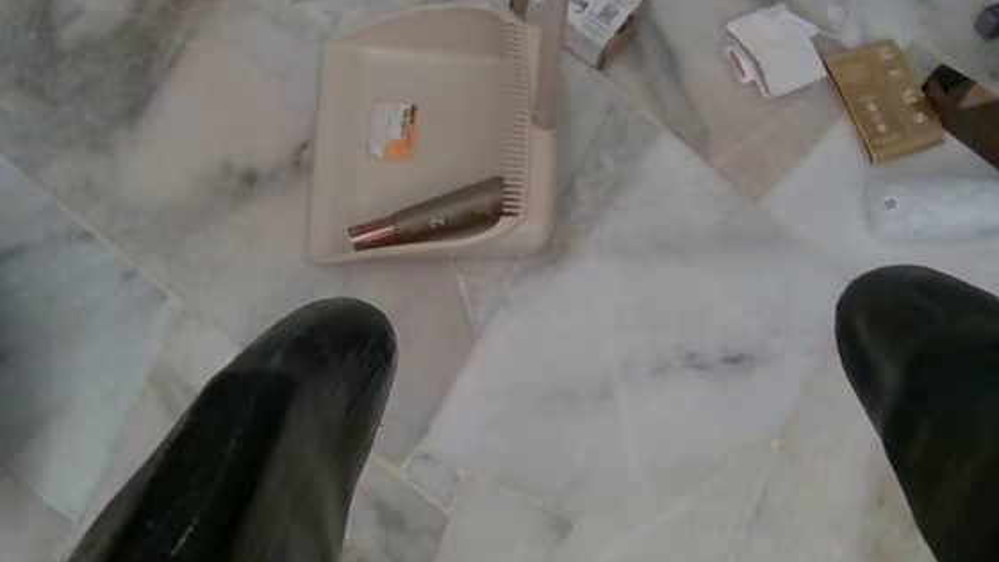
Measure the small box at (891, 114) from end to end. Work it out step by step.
Actual span ≈ 14.2 cm
Endpoints: (860, 49), (909, 152)
Span in the image = sqrt((909 - 860)^2 + (152 - 49)^2) = 114 px
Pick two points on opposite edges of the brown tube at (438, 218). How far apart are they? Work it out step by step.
Actual span ≈ 15.9 cm
Endpoints: (354, 247), (502, 198)
Span in the image = sqrt((502 - 354)^2 + (247 - 198)^2) = 156 px
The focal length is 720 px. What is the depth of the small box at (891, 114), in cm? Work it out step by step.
Depth = focal length * actual span / span in the image = 720 * 14.2 / 114 = 89.7 cm
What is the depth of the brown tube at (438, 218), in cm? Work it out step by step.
Depth = focal length * actual span / span in the image = 720 * 15.9 / 156 = 73.4 cm
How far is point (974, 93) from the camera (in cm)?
83.6
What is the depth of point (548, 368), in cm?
74.7
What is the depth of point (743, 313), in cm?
78.1
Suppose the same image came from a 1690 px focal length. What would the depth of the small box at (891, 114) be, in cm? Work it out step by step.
Depth = focal length * actual span / span in the image = 1690 * 14.2 / 114 = 210.5 cm
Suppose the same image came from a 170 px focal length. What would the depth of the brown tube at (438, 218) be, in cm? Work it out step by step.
Depth = focal length * actual span / span in the image = 170 * 15.9 / 156 = 17.3 cm
